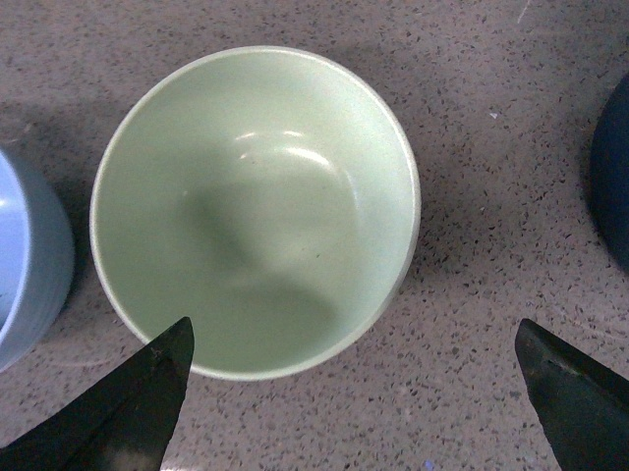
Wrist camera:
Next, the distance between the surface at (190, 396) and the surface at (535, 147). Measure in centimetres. around 21.5 centimeters
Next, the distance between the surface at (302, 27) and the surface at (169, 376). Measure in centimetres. around 20.1 centimeters
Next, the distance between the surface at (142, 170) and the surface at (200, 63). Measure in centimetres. around 5.2 centimeters
